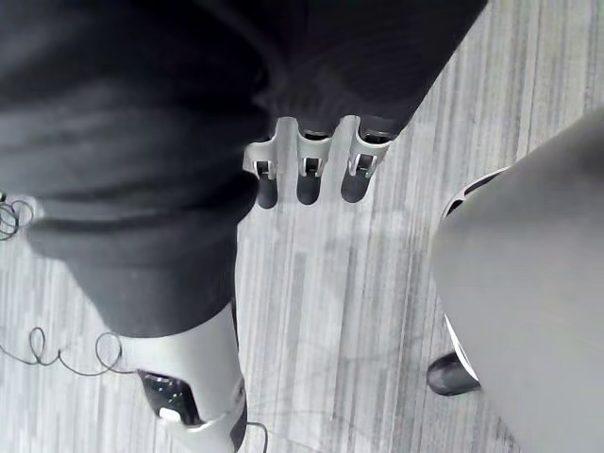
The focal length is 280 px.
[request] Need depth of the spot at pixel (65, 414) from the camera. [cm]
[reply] The camera is separated from the spot at pixel (65, 414) by 120.8 cm.
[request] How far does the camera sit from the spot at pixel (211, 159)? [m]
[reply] From the lens, the spot at pixel (211, 159) is about 0.060 m away.
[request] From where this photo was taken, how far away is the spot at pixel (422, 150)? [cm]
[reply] The depth of the spot at pixel (422, 150) is 58.7 cm.
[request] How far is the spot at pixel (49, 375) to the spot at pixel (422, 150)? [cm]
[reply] The distance from the spot at pixel (49, 375) to the spot at pixel (422, 150) is 174.4 cm.
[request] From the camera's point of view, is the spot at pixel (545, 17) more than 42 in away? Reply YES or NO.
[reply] NO
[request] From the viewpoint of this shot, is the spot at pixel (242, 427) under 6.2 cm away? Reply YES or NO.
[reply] NO
